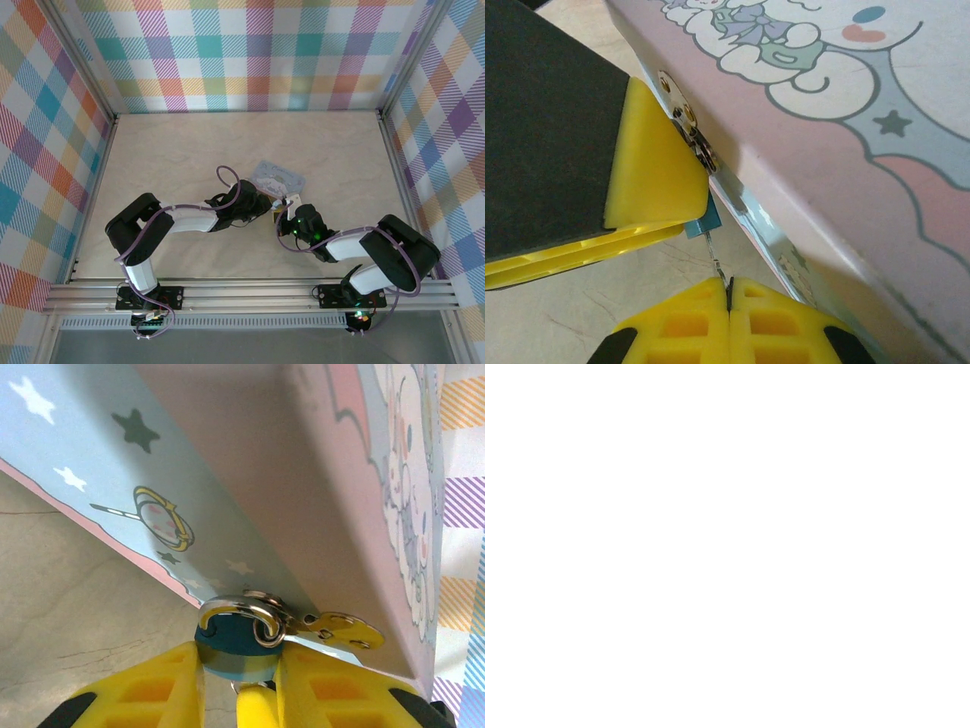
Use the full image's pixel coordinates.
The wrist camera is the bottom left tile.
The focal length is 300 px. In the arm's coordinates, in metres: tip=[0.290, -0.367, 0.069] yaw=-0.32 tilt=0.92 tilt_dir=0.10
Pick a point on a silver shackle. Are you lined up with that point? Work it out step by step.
Silver shackle: pixel (228, 608)
Where the gripper would land if it went straight down: (240, 660)
Error right in the image ≈ -0.010 m
Error up in the image ≈ 0.020 m
Image right, in the arm's axes = (cos(yaw), sin(yaw)) = (cos(-0.32), sin(-0.32)) = (0.949, -0.315)
Image up, in the arm's axes = (-sin(yaw), cos(yaw)) = (0.315, 0.949)
Move = error right × image right + error up × image up = -0.010 × (0.949, -0.315) + 0.020 × (0.315, 0.949) = (-0.003, 0.022) m
New position = tip + move = (0.290, -0.367) + (-0.003, 0.022) = (0.287, -0.345) m
Length of the move = √((-0.003)² + 0.022²) = 0.022 m
Lined up (within 0.02 m)? 0.022 ≥ 0.02, so no
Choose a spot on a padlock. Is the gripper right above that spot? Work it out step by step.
Padlock: pixel (233, 639)
Where the gripper would land if it went straight down: (240, 660)
Error right in the image ≈ -0.008 m
Error up in the image ≈ 0.011 m
Image right, in the arm's axes = (cos(yaw), sin(yaw)) = (cos(-0.32), sin(-0.32)) = (0.949, -0.315)
Image up, in the arm's axes = (-sin(yaw), cos(yaw)) = (0.315, 0.949)
Move = error right × image right + error up × image up = -0.008 × (0.949, -0.315) + 0.011 × (0.315, 0.949) = (-0.004, 0.013) m
New position = tip + move = (0.290, -0.367) + (-0.004, 0.013) = (0.286, -0.354) m
Length of the move = √((-0.004)² + 0.013²) = 0.014 m
Lined up (within 0.02 m)? 0.014 < 0.02, so yes
